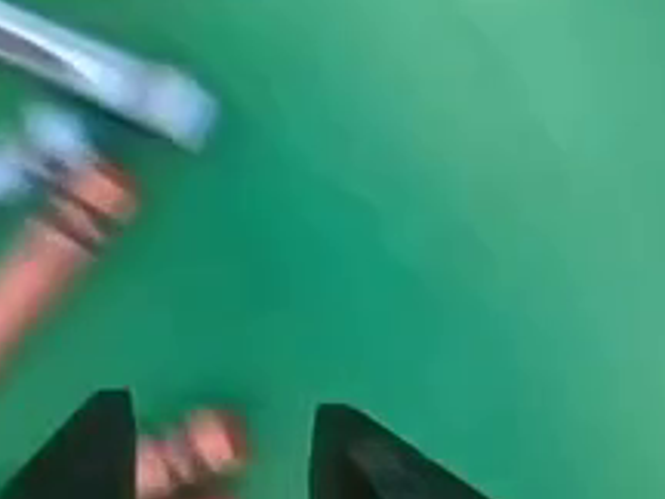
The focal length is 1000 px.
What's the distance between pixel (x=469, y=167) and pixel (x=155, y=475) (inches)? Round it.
They're about 3 inches apart.
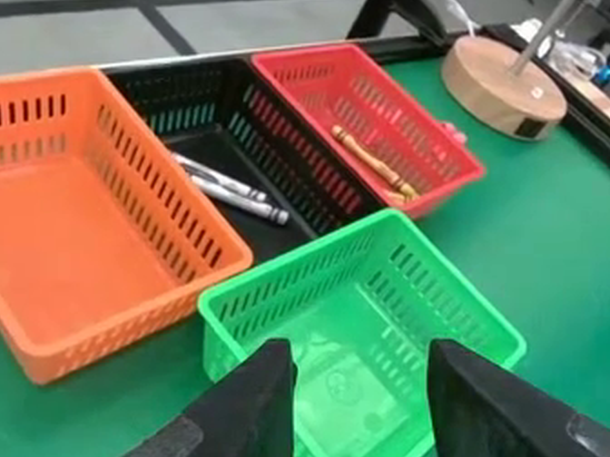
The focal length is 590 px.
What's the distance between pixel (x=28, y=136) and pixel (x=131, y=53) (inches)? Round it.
They're about 59 inches apart.
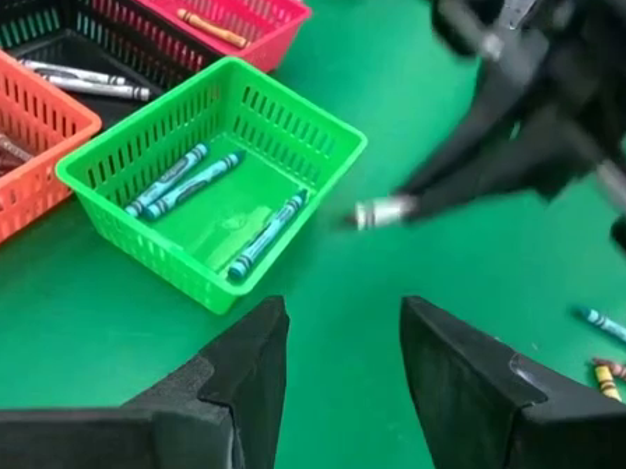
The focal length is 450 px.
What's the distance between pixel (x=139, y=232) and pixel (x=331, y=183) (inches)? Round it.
They're about 4 inches apart.
